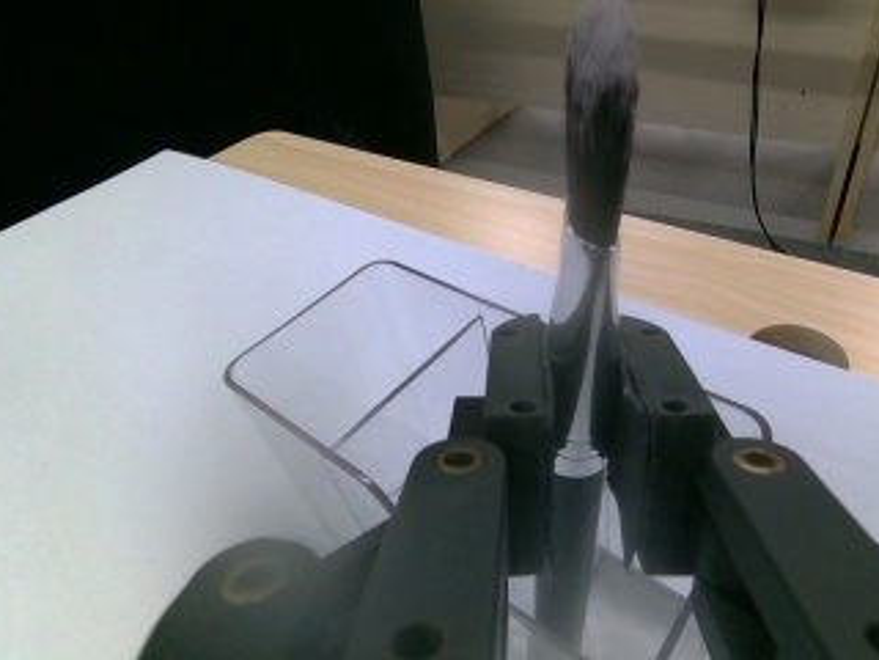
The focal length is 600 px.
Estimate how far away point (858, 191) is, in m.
1.312
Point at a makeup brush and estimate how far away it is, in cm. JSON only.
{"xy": [602, 56], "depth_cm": 6.8}
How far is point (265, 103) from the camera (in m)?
0.978
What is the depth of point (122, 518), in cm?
24.8
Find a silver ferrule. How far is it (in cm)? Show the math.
Pixel: (583, 317)
Edge pixels: (580, 240), (586, 473)
Apparent span = sqrt((586 - 580)^2 + (473 - 240)^2) = 233 px
Actual span: about 3.5 cm
Depth = focal length * actual span / apparent span = 600 * 3.5 / 233 = 9.0 cm
